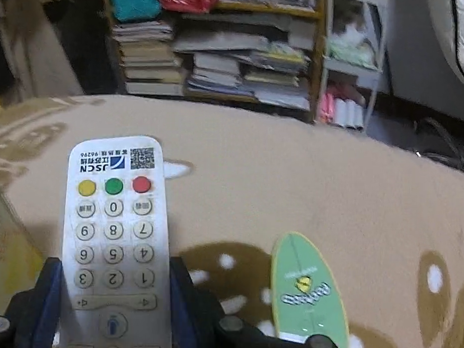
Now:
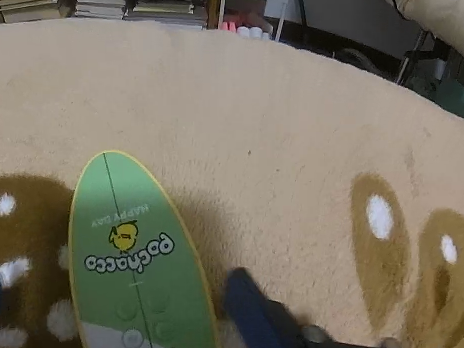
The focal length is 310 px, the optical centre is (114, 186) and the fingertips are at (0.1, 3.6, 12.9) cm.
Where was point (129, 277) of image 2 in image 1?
[306, 307]
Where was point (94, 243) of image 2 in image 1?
[287, 287]
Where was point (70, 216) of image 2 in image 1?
[272, 271]
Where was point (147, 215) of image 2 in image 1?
[316, 272]
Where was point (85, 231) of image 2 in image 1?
[282, 280]
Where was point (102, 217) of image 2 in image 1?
[291, 272]
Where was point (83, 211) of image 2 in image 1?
[280, 268]
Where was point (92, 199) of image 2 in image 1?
[285, 261]
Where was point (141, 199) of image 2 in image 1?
[312, 263]
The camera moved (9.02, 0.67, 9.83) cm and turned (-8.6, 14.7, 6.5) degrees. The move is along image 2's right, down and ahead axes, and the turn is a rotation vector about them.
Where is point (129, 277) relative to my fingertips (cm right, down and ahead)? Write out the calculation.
Same point in image 1: (306, 307)
Lens distortion: too large to triangulate
Depth by eye ≈ 12.3 cm
Right of the camera = (x − centre x) × depth / focal length = (129 − 114) × 12.3 / 310 = 0.6 cm
Down from the camera = (y − centre y) × depth / focal length = (277 − 186) × 12.3 / 310 = 3.6 cm
Offset = (right, down, depth) − fingertips = (0.6, 3.6, 12.3) − (0.1, 3.6, 12.9) = (0.5, 0.0, -0.6) cm
Between the fingers? yes
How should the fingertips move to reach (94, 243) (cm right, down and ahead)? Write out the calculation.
Same point in image 1: (287, 287)
Lens distortion: too large to triangulate
Depth by eye ≈ 13.5 cm
Right of the camera = (x − centre x) × depth / focal length = (94 − 114) × 13.5 / 310 = -0.9 cm
Down from the camera = (y − centre y) × depth / focal length = (243 − 186) × 13.5 / 310 = 2.5 cm
Offset = (right, down, depth) − fingertips = (-0.9, 2.5, 13.5) − (0.1, 3.6, 12.9) = (-1.0, -1.1, 0.6) cm
Between the fingers? maybe
